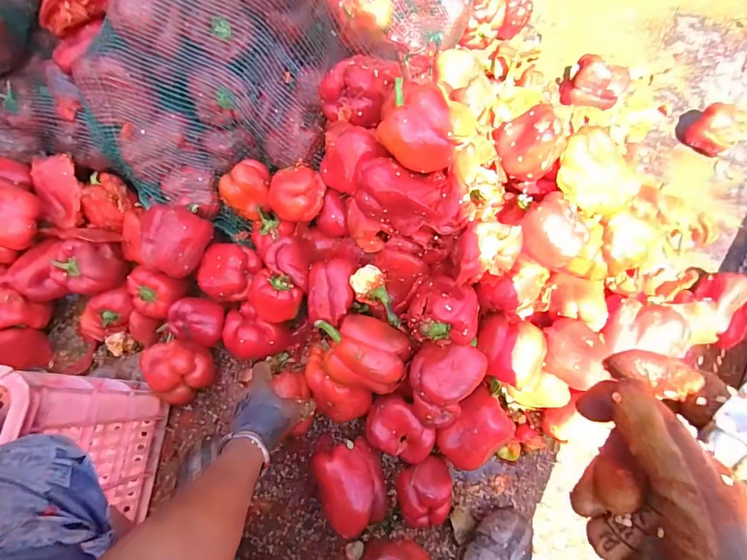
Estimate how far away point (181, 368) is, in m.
0.58
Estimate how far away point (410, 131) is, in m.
0.45
